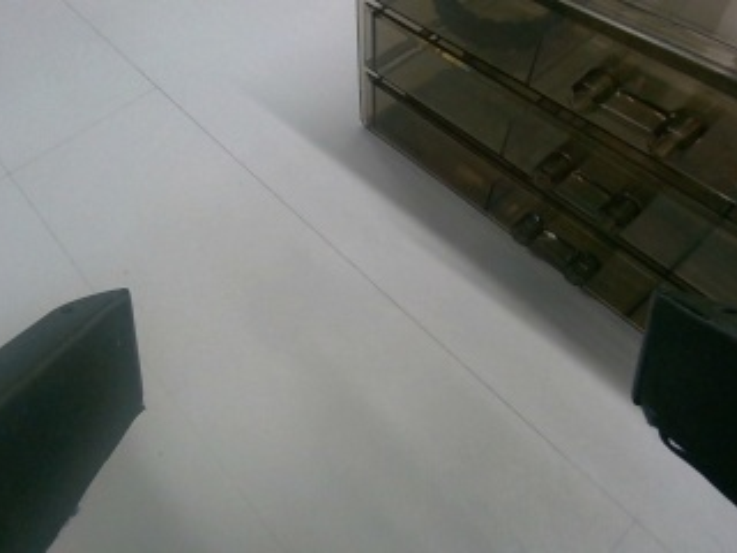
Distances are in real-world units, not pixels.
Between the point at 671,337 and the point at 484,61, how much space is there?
0.124 meters

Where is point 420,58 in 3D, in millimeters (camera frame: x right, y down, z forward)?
(20, -86, 198)

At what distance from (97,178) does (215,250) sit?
81 mm

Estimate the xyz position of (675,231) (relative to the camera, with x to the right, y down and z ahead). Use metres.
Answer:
(0.096, -0.014, 0.161)

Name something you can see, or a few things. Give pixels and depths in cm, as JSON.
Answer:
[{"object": "small drawer handles", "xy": [556, 243], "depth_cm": 20.2}]

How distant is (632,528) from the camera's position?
167mm

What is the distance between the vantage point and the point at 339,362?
0.196m

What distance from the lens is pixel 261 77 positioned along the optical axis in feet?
0.920

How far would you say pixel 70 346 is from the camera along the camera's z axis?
68mm

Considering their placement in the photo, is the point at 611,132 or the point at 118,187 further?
the point at 118,187

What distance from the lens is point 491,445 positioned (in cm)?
18.0

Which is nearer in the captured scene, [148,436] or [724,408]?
[724,408]

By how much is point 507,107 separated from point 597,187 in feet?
0.136

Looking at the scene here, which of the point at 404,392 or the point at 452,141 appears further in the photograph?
the point at 452,141

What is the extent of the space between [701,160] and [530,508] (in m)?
0.119

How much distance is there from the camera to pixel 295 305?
20.9 cm

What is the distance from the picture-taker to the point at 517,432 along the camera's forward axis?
0.182m

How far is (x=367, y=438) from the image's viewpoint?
182 millimetres
